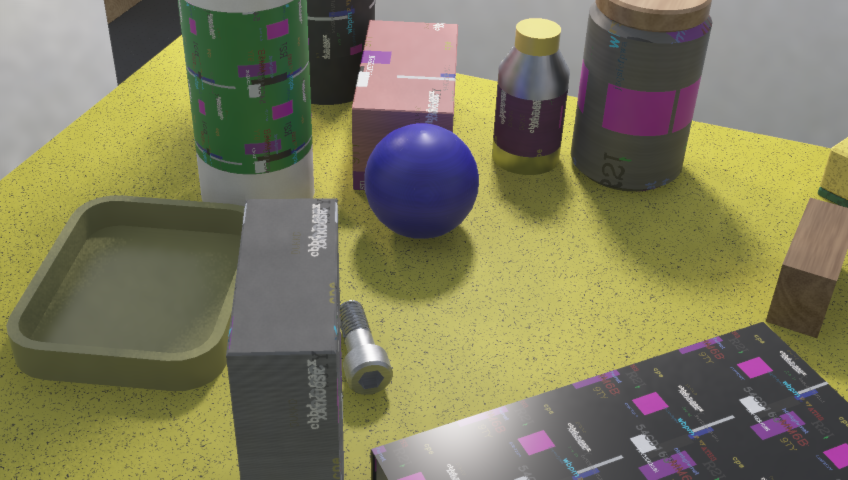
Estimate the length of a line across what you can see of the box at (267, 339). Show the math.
Real size ≈ 3.9 cm
Endpoints: (228, 341), (340, 338)
Apparent size = √((340 - 228)² + (341 - 338)²) = 112 px
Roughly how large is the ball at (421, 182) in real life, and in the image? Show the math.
Real size ≈ 7.1 cm
Endpoints: (421, 123), (421, 238)
Apparent size = 238 - 123 = 115 px
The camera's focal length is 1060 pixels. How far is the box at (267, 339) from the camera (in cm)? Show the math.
Depth = focal length × real size / apparent size = 1060 × 3.9 / 112 = 36.9 cm
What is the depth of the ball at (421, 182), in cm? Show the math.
Depth = focal length × real size / apparent size = 1060 × 7.1 / 115 = 65.4 cm
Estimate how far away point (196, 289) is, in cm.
63.6
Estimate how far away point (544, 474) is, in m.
0.50
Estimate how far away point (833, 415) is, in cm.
53.9
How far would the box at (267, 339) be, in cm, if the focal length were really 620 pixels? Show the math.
Depth = focal length × real size / apparent size = 620 × 3.9 / 112 = 21.6 cm
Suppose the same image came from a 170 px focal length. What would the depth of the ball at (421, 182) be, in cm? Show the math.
Depth = focal length × real size / apparent size = 170 × 7.1 / 115 = 10.5 cm
